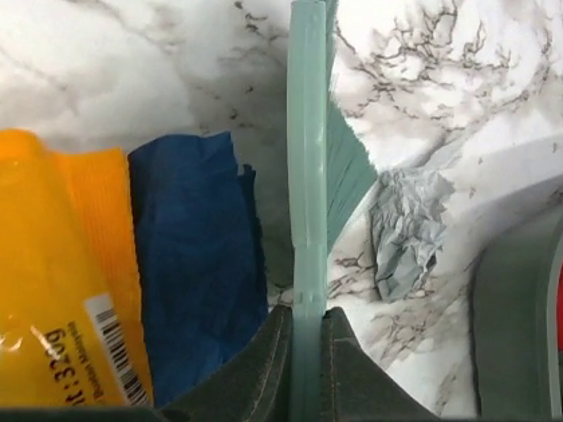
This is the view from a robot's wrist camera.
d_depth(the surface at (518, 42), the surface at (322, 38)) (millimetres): 199
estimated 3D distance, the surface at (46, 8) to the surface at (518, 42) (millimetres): 283
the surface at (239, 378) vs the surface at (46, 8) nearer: surface at (239, 378)
